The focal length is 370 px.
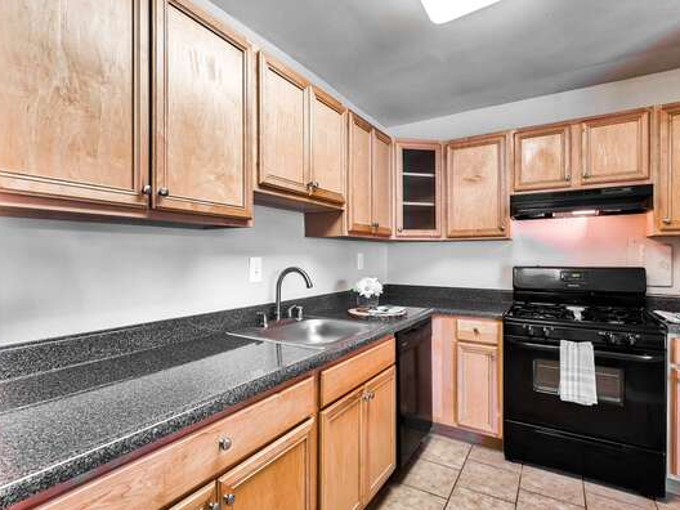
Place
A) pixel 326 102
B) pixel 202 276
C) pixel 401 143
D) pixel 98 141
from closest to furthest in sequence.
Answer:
pixel 98 141 < pixel 202 276 < pixel 326 102 < pixel 401 143

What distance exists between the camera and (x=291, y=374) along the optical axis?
124 cm

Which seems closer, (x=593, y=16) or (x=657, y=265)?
(x=593, y=16)

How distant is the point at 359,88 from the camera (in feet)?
8.98

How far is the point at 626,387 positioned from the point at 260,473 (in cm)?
205

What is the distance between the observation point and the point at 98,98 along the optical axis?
1000 millimetres

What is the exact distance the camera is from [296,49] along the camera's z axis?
87.7 inches

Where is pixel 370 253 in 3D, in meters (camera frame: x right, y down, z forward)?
(0.26, -0.02, 3.26)

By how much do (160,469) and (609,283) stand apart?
2.86m

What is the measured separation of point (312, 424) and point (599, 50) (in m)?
2.61

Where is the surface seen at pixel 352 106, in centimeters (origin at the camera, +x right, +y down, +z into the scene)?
(9, -122, 306)

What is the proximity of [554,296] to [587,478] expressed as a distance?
1131mm

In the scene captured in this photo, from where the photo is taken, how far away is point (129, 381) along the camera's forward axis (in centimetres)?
106

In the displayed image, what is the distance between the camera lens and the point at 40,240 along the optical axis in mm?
1137

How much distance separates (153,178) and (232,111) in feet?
1.48

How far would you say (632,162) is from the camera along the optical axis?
2.37 metres

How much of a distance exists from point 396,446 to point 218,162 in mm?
1725

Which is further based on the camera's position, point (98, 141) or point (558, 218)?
point (558, 218)

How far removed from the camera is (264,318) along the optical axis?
1876 millimetres

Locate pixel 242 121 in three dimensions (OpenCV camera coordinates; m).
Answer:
(-0.39, -0.53, 1.46)

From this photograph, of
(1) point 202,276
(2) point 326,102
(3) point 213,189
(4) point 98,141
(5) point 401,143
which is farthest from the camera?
(5) point 401,143

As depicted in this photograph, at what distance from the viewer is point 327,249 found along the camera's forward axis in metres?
2.69

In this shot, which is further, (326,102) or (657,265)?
(657,265)
